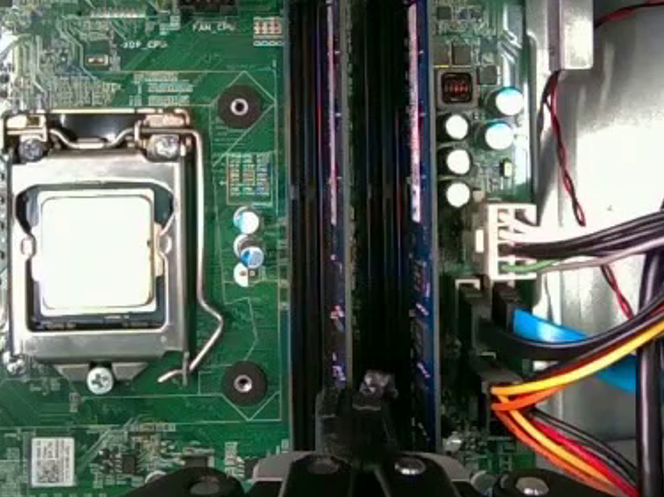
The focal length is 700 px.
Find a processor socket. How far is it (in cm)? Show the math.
Pixel: (100, 248)
Edges: (102, 110), (105, 363)
Size in pixels = sqrt((105 - 102)^2 + (363 - 110)^2) = 253 px
Real size: about 6.7 cm
Distance from the camera = focal length * real size / size in pixels = 700 * 6.7 / 253 = 18.5 cm
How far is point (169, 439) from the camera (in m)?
0.189
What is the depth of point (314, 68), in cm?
19.0
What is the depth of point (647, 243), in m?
0.149
